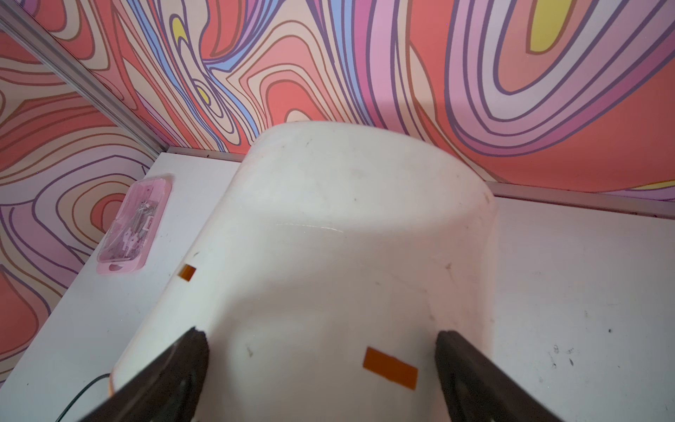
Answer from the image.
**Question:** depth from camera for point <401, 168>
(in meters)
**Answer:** 0.139 m.

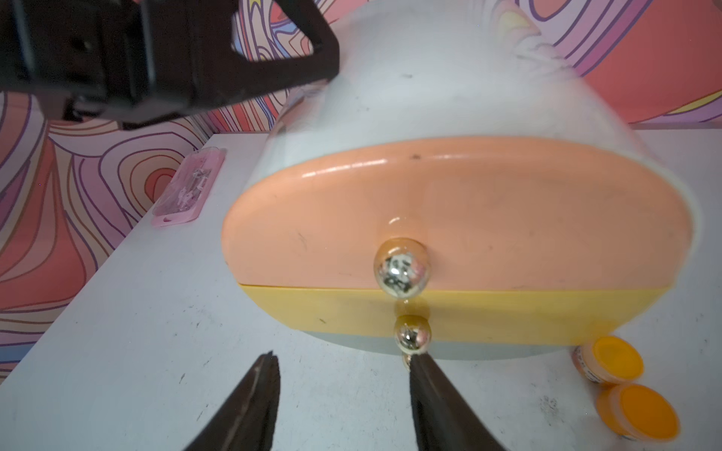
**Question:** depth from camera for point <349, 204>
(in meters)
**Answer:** 0.086 m.

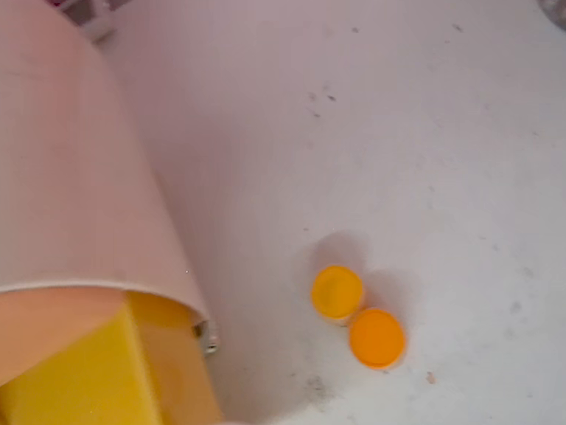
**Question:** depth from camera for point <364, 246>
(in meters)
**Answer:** 0.345 m.

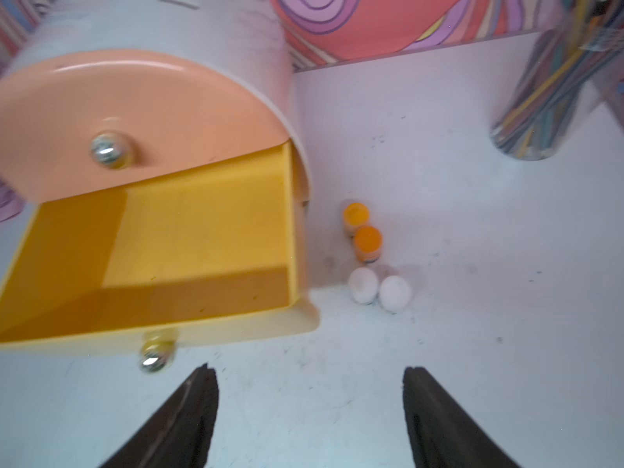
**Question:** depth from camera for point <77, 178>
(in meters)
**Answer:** 0.202 m.

